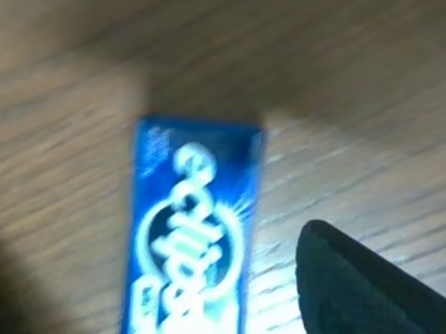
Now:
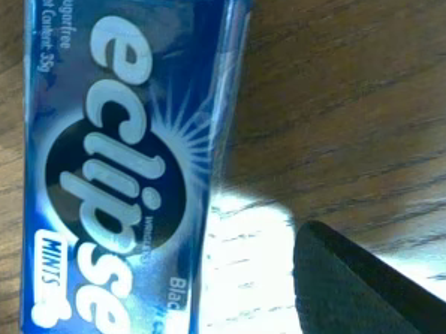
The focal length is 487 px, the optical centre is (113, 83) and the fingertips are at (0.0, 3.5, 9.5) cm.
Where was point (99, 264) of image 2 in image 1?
[179, 300]
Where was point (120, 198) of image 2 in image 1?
[194, 254]
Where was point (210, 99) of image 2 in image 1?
[248, 191]
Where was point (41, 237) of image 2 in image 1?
[138, 285]
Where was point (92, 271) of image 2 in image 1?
[174, 306]
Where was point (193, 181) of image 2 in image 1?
[241, 241]
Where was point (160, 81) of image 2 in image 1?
[219, 181]
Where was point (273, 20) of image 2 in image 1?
[280, 145]
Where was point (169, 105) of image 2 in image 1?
[225, 195]
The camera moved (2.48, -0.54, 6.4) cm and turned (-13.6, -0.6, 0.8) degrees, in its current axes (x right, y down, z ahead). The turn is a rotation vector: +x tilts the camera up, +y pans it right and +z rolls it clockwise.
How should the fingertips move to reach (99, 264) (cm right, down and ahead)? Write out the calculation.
Same point in image 1: (179, 300)
Lens distortion: small
Corrected for the turn = (179, 300) rotated by (13.6, 0.6, -0.8) degrees = (181, 172)
Disparity in y = 172 - 264 = -92 px
Pixels from centre = 172 - 83 = 89 px
Depth = (focal length * move down - pixels from centre * move ahead) / disparity = (487 * (-0.54) - 89 * 6.4) / (-92) = (-262.98 - 569.6) / (-92) = -832.58 / (-92) = 9.0 cm
Right of the camera = (x - centre x) * depth / focal length = (99 - 113) * 9.0 / 487 = -0.3 cm
Down from the camera = (y - centre y) * depth / focal length = (264 - 83) * 9.0 / 487 = 3.3 cm
From the fingertips = (right, down, depth) - fingertips = (-0.3, 3.3, 9.0) - (0.0, 3.5, 9.5) = (-0.3, -0.2, -0.5) cm
Between the fingers? yes
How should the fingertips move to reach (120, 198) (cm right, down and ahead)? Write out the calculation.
Same point in image 1: (194, 254)
Lens distortion: small
Corrected for the turn = (194, 254) rotated by (13.6, 0.6, -0.8) degrees = (196, 131)
Disparity in x = 196 - 120 = 76 px
Pixels from centre = 196 - 113 = 83 px
Depth = (focal length * move right - pixels from centre * move ahead) / disparity = (487 * 2.48 - 83 * 6.4) / 76 = (1207.76 - 531.2) / 76 = 676.56 / 76 = 8.9 cm
Right of the camera = (x - centre x) * depth / focal length = (120 - 113) * 8.9 / 487 = 0.1 cm
Down from the camera = (y - centre y) * depth / focal length = (198 - 83) * 8.9 / 487 = 2.1 cm
From the fingertips = (right, down, depth) - fingertips = (0.1, 2.1, 8.9) - (0.0, 3.5, 9.5) = (0.1, -1.4, -0.6) cm
Between the fingers? maybe
